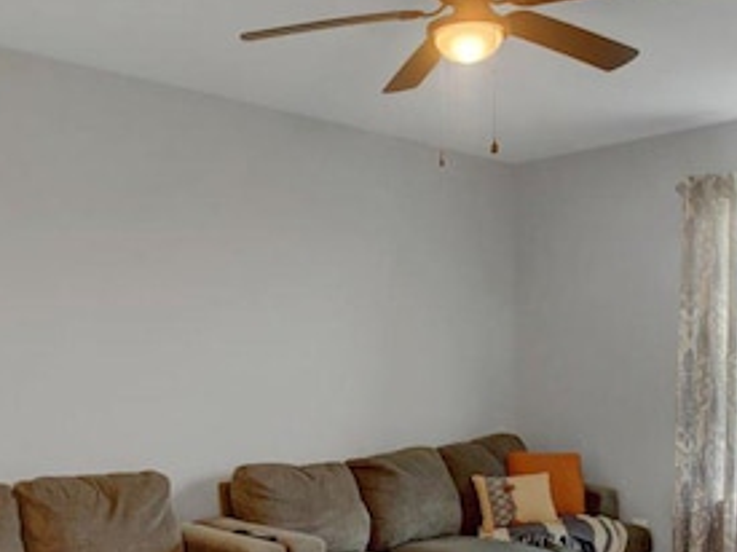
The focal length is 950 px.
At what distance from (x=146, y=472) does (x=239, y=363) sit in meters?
0.77

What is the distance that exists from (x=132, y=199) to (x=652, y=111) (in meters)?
2.56

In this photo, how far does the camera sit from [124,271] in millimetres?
4020

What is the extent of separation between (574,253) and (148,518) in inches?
122

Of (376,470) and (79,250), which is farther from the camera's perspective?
(376,470)

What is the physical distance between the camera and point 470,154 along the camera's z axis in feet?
18.9

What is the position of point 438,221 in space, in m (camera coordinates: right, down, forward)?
(0.39, -0.31, 5.53)

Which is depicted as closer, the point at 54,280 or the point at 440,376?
the point at 54,280

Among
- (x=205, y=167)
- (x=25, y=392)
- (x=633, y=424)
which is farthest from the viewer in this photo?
(x=633, y=424)

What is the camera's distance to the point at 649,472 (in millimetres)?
5198

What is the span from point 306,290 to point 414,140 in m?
1.17

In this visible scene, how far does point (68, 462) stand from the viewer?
3.77m

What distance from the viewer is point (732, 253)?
4.90 meters

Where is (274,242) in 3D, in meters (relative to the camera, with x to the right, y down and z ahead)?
(-0.46, -0.16, 4.64)

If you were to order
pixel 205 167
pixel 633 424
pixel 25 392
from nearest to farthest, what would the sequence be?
1. pixel 25 392
2. pixel 205 167
3. pixel 633 424

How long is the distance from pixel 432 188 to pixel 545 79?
139 cm

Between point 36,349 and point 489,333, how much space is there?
2.92m

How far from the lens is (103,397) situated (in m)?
3.90

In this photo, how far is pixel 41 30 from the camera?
356 cm

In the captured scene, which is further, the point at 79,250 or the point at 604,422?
the point at 604,422

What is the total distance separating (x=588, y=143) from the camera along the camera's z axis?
5502 mm

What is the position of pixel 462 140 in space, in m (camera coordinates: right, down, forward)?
(0.51, -0.74, 5.41)

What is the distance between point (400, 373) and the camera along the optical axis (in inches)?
206
